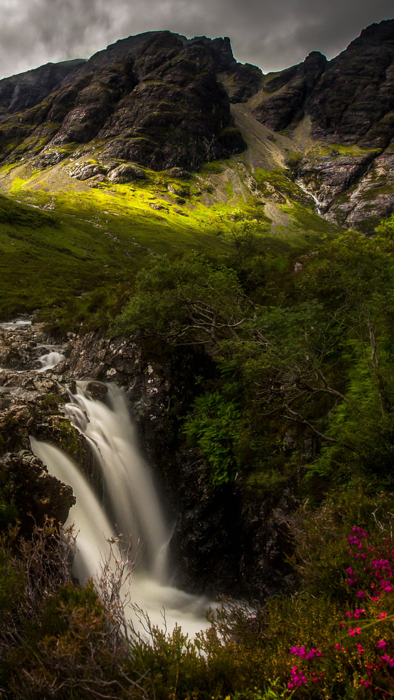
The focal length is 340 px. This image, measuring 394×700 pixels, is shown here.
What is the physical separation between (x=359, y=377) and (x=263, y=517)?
6.12 m

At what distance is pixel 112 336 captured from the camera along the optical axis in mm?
21562

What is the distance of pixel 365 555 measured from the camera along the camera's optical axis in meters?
5.75

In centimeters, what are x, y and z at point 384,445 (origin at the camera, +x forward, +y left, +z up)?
(791, -437, -223)

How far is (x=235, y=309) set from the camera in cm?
1775

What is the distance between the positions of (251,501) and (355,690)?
9221 mm

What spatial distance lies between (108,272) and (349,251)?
207 feet

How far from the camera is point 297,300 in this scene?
20.6m

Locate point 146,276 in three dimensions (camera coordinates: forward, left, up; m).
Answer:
(21.42, 3.21, 4.61)

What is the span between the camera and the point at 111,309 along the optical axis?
2402 centimetres

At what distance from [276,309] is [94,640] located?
44.7 ft

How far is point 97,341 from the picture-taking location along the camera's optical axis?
22.5 metres

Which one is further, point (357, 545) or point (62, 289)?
point (62, 289)

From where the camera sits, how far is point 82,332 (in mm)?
24719

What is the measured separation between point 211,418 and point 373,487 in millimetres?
8960

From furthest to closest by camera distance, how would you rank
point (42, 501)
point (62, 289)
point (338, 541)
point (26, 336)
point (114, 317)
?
point (62, 289) → point (26, 336) → point (114, 317) → point (42, 501) → point (338, 541)

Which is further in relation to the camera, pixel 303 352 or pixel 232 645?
pixel 303 352

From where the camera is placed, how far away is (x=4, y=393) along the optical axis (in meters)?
15.1

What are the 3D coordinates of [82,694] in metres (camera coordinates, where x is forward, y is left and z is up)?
(4.73, 1.59, -4.79)

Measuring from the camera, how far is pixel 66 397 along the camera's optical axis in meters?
17.5

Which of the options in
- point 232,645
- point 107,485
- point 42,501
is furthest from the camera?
point 107,485

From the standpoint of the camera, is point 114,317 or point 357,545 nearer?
point 357,545

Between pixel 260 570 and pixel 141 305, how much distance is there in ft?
45.4
